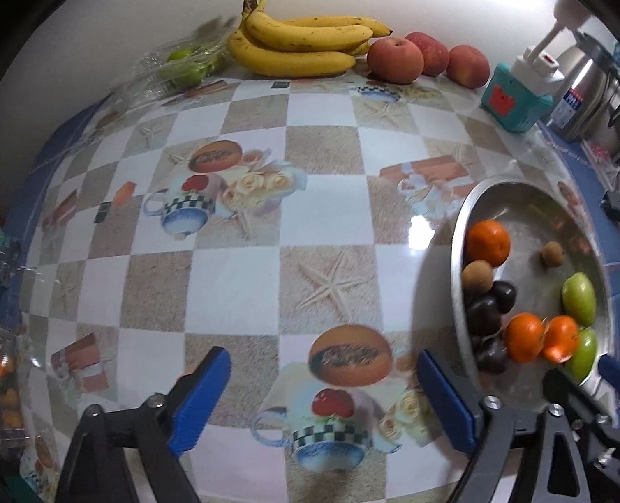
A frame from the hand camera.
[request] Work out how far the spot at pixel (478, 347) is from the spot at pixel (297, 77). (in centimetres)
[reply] ~33.7 cm
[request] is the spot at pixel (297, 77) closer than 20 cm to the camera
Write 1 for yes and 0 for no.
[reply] 0
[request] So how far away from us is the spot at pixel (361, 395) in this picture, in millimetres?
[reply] That's 135 mm.
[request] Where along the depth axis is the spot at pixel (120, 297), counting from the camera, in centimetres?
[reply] Roughly 16.2 cm from the viewpoint.
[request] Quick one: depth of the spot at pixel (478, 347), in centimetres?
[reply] About 13.4 cm.
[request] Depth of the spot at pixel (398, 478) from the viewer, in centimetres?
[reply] Estimated at 10.8 cm.
